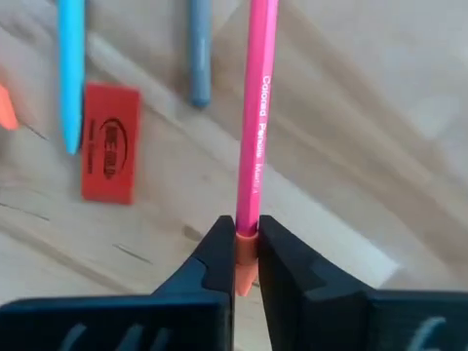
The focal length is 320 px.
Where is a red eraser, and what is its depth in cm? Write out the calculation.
Location: (111, 101)
Opposite edges: (106, 201), (113, 86)
Apparent span = sqrt((113 - 106)^2 + (201 - 86)^2) = 115 px
Actual span: about 4.9 cm
Depth = focal length * actual span / apparent span = 320 * 4.9 / 115 = 13.6 cm
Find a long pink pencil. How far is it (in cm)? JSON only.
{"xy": [254, 170], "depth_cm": 9.4}
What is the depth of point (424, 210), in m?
0.158
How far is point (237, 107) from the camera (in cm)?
13.4
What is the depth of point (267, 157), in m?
0.141
